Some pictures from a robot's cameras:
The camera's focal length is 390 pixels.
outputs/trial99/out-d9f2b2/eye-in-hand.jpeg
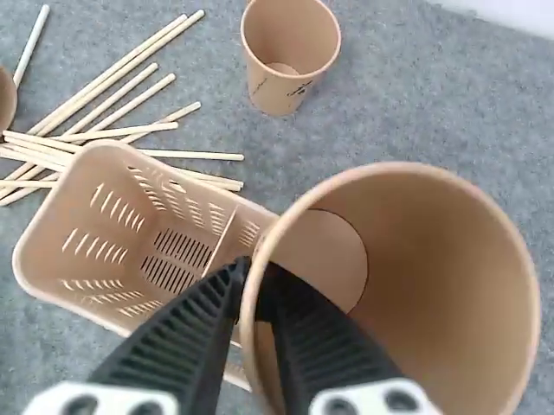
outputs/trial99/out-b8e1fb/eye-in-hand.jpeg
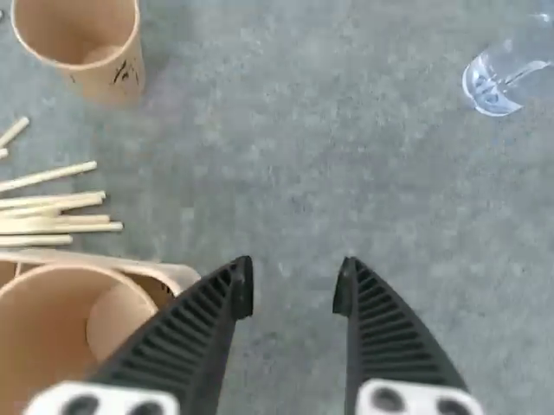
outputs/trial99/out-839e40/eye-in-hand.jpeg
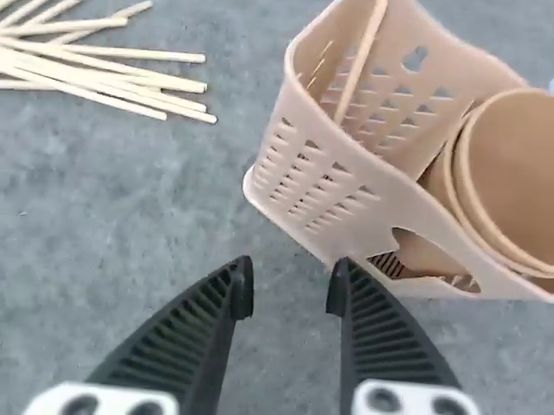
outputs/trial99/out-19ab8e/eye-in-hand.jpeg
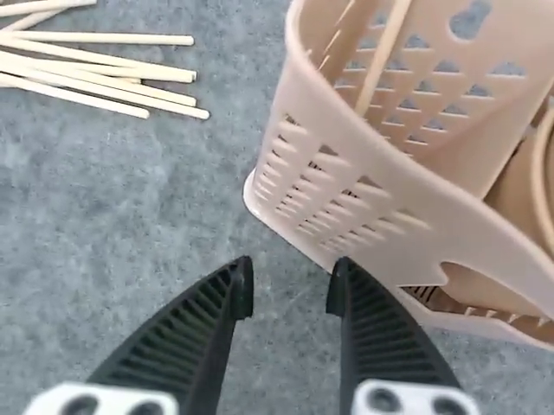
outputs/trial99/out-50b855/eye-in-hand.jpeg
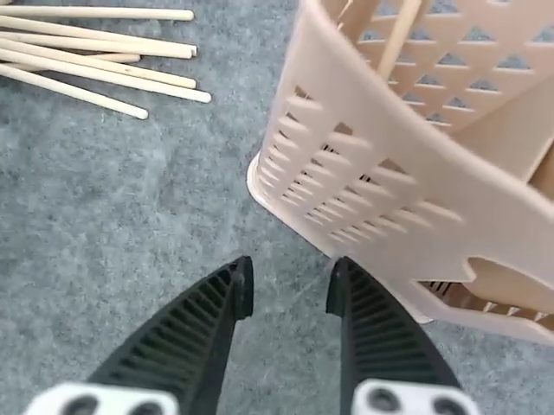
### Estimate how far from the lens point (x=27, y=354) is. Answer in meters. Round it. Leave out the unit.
0.20

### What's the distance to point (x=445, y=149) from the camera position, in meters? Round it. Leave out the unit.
0.08

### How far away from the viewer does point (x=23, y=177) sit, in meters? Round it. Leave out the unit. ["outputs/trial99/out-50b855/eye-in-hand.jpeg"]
0.21

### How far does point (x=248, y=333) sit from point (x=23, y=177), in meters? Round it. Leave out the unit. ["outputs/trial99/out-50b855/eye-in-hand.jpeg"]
0.15

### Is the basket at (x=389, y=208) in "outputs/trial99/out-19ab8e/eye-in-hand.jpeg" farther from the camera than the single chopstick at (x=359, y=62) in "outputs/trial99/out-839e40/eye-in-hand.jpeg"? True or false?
False

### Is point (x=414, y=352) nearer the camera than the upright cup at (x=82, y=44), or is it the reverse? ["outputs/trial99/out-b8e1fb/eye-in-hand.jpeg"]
point (x=414, y=352)

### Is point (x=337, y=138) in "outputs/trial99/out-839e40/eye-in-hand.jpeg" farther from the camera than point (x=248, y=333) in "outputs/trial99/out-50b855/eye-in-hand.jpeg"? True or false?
False

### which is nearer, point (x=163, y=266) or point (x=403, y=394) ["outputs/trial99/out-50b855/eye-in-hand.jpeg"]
point (x=403, y=394)

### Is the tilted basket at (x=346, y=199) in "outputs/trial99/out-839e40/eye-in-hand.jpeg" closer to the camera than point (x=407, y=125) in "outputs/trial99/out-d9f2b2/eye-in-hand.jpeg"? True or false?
True

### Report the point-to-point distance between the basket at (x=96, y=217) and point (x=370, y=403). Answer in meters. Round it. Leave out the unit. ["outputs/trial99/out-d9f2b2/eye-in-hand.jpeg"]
0.21

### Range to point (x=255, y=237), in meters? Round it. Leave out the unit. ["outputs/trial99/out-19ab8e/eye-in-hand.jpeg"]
0.24

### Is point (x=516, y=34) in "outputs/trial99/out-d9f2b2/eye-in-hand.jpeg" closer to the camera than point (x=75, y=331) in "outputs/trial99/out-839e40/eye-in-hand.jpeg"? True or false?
False

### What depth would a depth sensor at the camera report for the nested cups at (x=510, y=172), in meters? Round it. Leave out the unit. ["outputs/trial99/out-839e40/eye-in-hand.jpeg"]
0.19

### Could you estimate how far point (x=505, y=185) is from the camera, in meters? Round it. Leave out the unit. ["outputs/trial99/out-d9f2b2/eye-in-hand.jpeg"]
0.38

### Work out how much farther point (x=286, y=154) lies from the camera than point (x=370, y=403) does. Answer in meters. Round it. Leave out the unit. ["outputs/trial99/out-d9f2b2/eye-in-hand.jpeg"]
0.29

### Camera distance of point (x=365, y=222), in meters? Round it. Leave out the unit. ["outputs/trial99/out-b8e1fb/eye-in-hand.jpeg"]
0.34

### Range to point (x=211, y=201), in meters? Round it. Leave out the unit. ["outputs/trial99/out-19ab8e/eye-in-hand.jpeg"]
0.24

